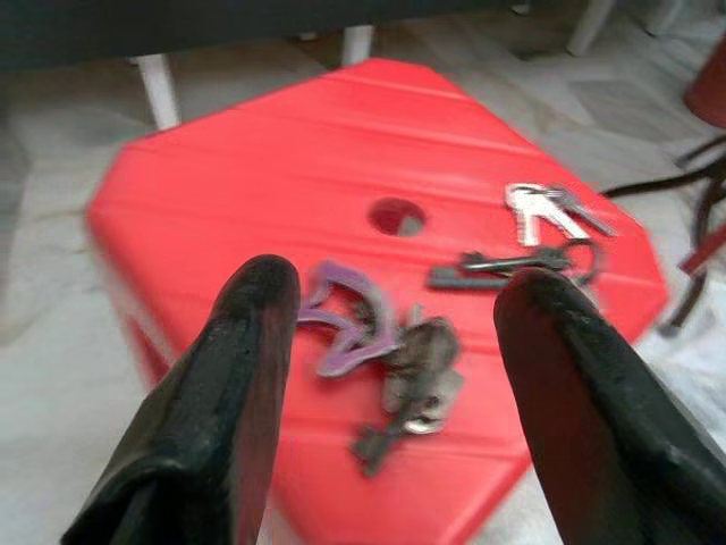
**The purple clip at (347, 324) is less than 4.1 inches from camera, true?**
No.

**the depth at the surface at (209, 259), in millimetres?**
224 millimetres, roughly.

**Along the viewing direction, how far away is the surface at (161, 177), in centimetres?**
Maybe 24.8 centimetres.

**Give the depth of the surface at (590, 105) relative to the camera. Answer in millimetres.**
The camera is 1149 millimetres from the surface at (590, 105).

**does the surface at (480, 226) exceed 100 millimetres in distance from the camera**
Yes.

